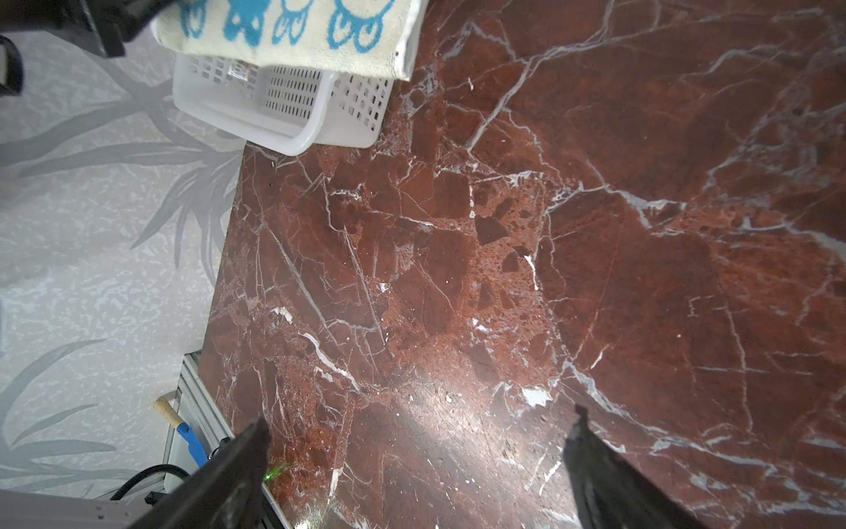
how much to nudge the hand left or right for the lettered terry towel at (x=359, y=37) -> 1.2 inches to the left, more or less.
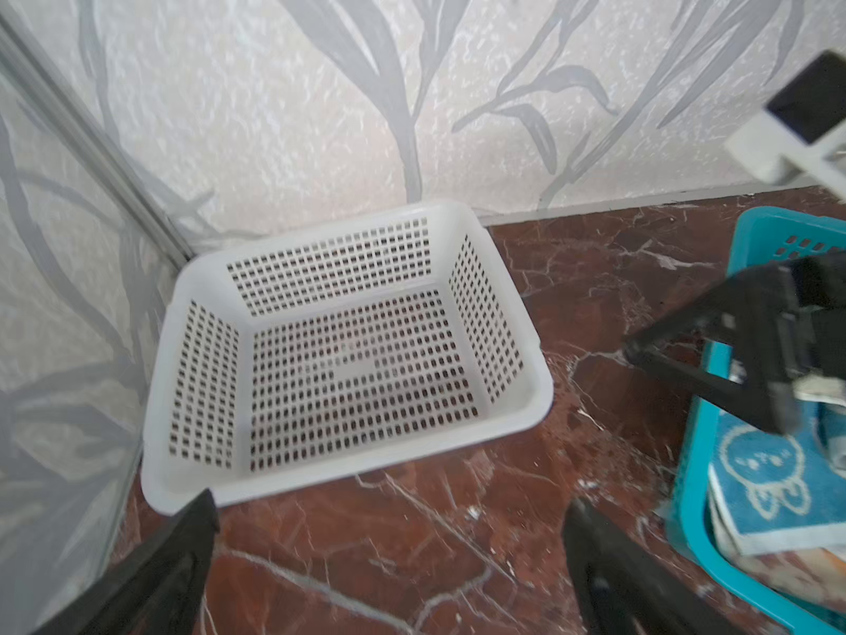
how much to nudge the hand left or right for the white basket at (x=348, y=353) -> 1.7 inches to the left, more or less.
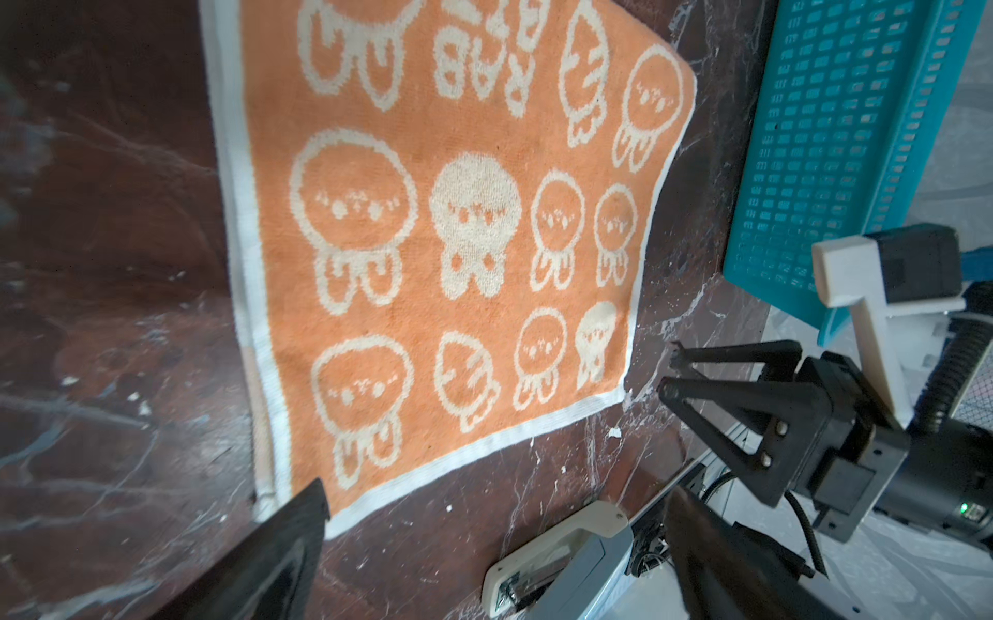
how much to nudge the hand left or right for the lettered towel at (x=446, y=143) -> 0.8 inches to the left, more or less.
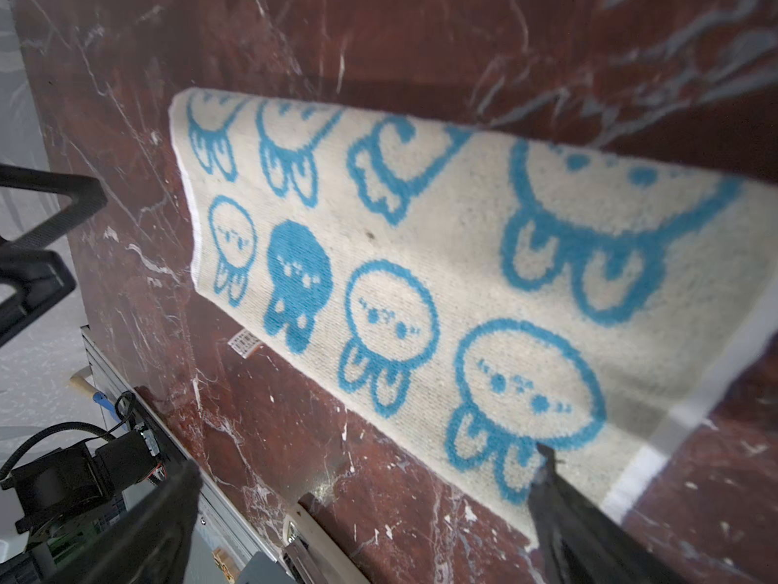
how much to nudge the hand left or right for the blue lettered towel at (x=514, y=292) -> 2.1 inches to the right, more or less.
